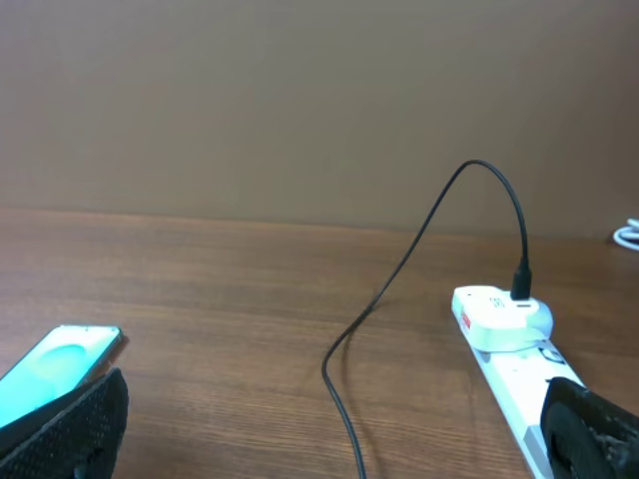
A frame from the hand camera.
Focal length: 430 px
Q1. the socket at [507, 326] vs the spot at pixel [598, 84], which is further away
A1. The spot at pixel [598, 84]

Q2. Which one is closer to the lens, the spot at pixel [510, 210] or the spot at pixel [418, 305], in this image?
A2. The spot at pixel [418, 305]

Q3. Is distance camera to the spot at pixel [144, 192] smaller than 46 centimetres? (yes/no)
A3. No

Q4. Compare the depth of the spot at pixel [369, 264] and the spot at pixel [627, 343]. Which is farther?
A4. The spot at pixel [369, 264]

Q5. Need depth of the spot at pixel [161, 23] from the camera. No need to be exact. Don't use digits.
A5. Fifty-seven centimetres

